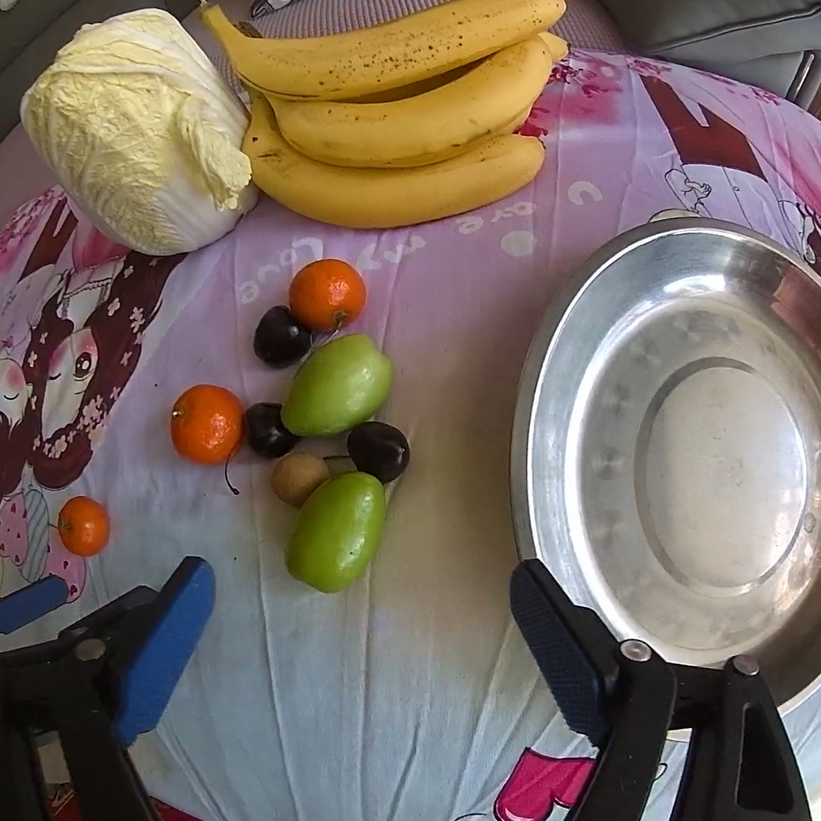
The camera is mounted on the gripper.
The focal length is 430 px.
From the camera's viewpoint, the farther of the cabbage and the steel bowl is the steel bowl.
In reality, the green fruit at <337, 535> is 3.5 cm wide.
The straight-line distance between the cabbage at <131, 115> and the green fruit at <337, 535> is 20.5 cm.
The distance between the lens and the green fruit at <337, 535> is 16.8 cm.
